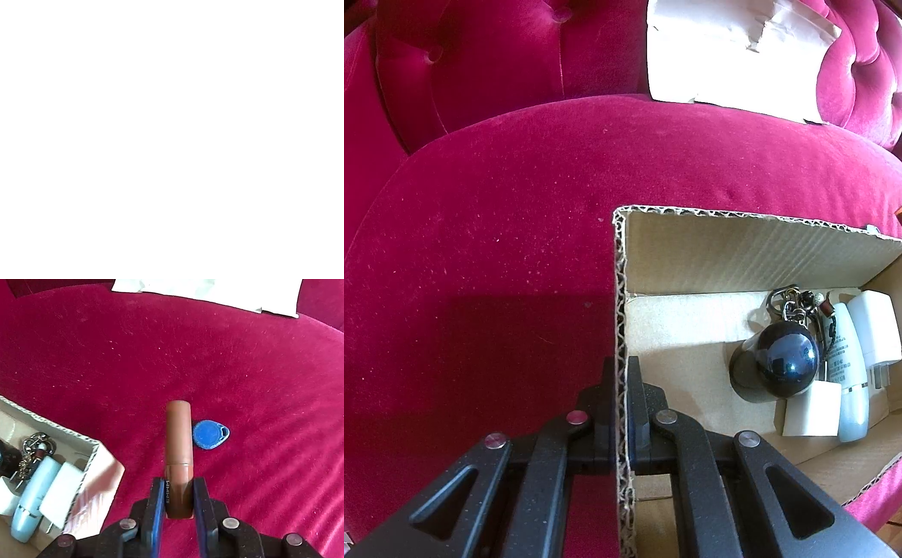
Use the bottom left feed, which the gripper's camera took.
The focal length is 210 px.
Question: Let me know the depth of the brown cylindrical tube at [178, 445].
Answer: 0.116 meters from the camera.

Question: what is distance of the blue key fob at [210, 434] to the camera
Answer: It's roughly 0.186 meters from the lens.

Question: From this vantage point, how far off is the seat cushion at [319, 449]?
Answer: It's 0.178 meters away.

